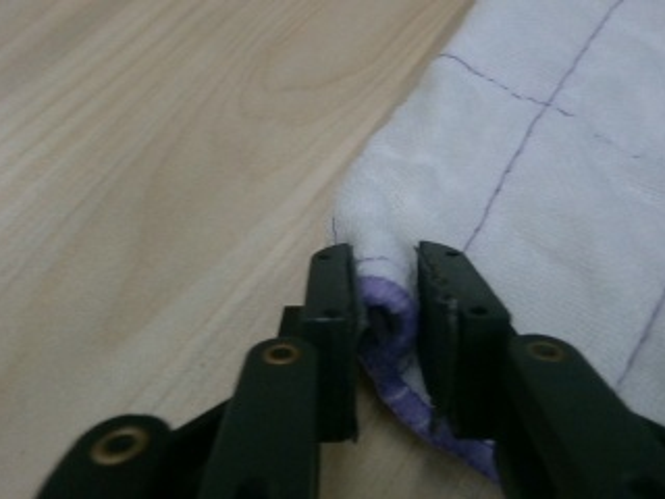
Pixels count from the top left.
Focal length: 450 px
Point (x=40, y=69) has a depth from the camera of 6 inches.
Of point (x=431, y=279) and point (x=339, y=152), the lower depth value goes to point (x=431, y=279).
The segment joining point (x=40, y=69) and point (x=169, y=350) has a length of 4 inches.
